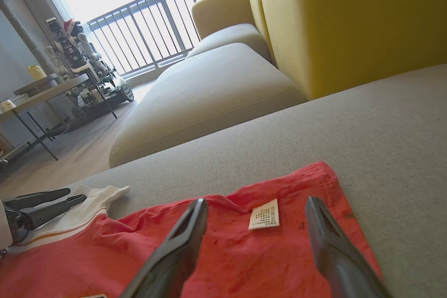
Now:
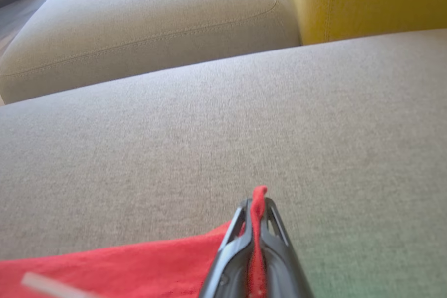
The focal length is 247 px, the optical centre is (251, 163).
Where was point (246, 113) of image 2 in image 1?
[284, 128]
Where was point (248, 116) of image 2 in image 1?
[285, 128]
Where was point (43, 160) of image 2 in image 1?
[181, 165]
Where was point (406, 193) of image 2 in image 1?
[369, 137]
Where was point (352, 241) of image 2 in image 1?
[344, 155]
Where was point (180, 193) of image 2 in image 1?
[259, 158]
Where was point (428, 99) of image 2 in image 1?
[380, 104]
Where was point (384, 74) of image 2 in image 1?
[356, 100]
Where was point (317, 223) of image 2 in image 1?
[327, 154]
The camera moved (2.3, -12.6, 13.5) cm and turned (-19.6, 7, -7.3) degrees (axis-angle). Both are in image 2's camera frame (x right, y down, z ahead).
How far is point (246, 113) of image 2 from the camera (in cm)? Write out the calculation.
Match in image 1: (284, 128)
Lens distortion: small
With the camera's turn undone = (284, 128) rotated by (19.6, -7, 7.3) degrees = (266, 38)
Disparity in y = 38 - 113 = -75 px
Pixels from centre = 38 - 163 = -125 px
Depth = (focal length × move down - pixels from centre × move ahead) / disparity = (247 × (-12.6) - (-125) × 13.5) / (-75) = (-3112.2 - (-1687.5)) / (-75) = -1424.7 / (-75) = 19.0 cm
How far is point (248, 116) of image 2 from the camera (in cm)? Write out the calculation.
Match in image 1: (285, 128)
Lens distortion: small
With the camera's turn undone = (285, 128) rotated by (19.6, -7, 7.3) degrees = (267, 38)
Disparity in y = 38 - 116 = -78 px
Pixels from centre = 38 - 163 = -125 px
Depth = (focal length × move down - pixels from centre × move ahead) / disparity = (247 × (-12.6) - (-125) × 13.5) / (-78) = (-3112.2 - (-1687.5)) / (-78) = -1424.7 / (-78) = 18.3 cm
